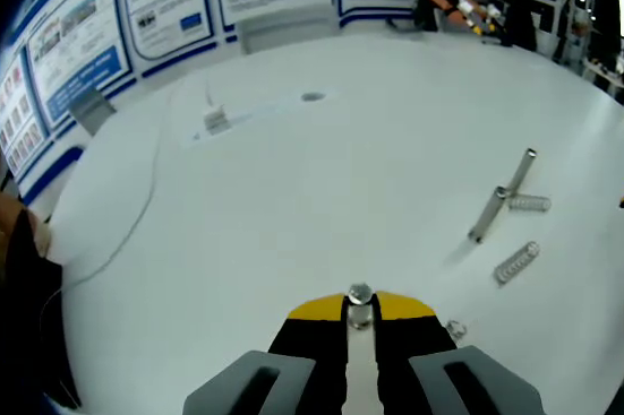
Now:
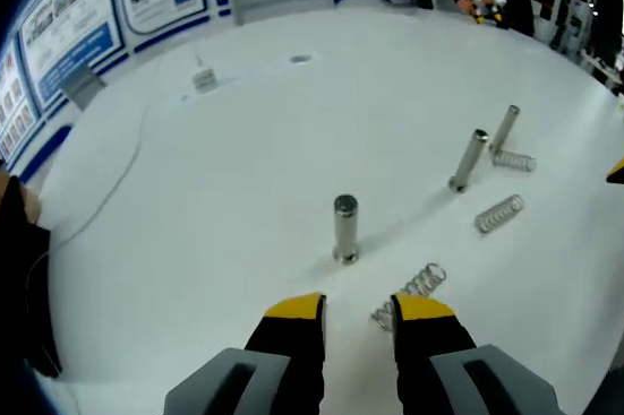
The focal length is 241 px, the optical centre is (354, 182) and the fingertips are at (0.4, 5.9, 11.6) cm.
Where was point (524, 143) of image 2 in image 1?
[538, 176]
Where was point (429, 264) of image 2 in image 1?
[451, 321]
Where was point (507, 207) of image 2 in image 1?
[524, 255]
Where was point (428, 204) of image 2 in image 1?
[448, 258]
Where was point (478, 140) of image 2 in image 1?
[498, 198]
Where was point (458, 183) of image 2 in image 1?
[477, 235]
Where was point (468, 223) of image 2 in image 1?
[487, 275]
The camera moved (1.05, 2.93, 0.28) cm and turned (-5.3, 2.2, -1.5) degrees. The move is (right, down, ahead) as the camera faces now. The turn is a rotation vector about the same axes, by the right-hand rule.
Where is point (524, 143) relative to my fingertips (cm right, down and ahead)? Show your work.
Same point in image 1: (538, 176)
Lens distortion: too large to triangulate
Depth by eye ≈ 24.3 cm
Right of the camera ≈ 21.4 cm
Down from the camera ≈ -5.0 cm
From the fingertips = (right, down, depth) − fingertips = (21.4, -5.0, 24.3) − (0.4, 5.9, 11.6) = (21.0, -10.9, 12.7) cm
Would closing now pinch that exact spot? no
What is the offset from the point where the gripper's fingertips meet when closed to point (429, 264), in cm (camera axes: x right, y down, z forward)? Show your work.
Same point in image 1: (451, 321)
Lens distortion: too large to triangulate
Depth by eye ≈ 14.2 cm
Right of the camera ≈ 4.8 cm
Down from the camera ≈ 5.2 cm
From the fingertips = (right, down, depth) − fingertips = (4.8, 5.2, 14.2) − (0.4, 5.9, 11.6) = (4.4, -0.7, 2.6) cm
Would closing now pinch that exact spot? no
